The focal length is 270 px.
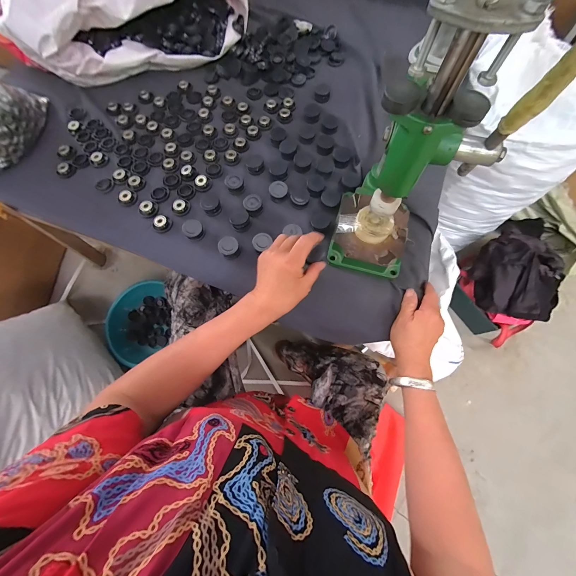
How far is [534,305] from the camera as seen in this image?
712mm

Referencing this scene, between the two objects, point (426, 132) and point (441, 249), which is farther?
point (441, 249)

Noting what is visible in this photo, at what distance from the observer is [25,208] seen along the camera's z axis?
632mm

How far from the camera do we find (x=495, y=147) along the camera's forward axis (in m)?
0.289

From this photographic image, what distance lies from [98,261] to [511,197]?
124.1cm

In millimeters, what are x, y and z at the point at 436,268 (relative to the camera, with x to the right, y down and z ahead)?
(406, -53, 742)

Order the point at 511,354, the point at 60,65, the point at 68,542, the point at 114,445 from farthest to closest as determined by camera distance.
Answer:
1. the point at 511,354
2. the point at 60,65
3. the point at 114,445
4. the point at 68,542

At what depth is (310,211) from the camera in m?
0.485

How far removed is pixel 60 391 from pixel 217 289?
47.4cm

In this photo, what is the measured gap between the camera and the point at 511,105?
1.853 feet

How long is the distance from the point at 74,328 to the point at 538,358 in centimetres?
137.3

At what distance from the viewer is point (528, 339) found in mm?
875

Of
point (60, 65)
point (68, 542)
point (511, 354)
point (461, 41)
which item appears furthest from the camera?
point (511, 354)

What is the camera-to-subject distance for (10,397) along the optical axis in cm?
54.3

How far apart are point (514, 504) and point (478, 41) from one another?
105.5cm

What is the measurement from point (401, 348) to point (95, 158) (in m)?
0.646

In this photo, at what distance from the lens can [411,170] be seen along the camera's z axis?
305 mm

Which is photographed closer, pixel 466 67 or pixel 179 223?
pixel 466 67

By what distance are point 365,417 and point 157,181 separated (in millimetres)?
553

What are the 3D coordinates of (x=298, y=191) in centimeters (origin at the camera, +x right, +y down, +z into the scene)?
(2.0, -18.1, 50.6)

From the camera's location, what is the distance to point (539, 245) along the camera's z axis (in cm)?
80.1

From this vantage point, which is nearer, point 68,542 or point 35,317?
point 68,542

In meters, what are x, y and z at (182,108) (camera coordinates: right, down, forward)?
(-0.228, -0.388, 0.586)
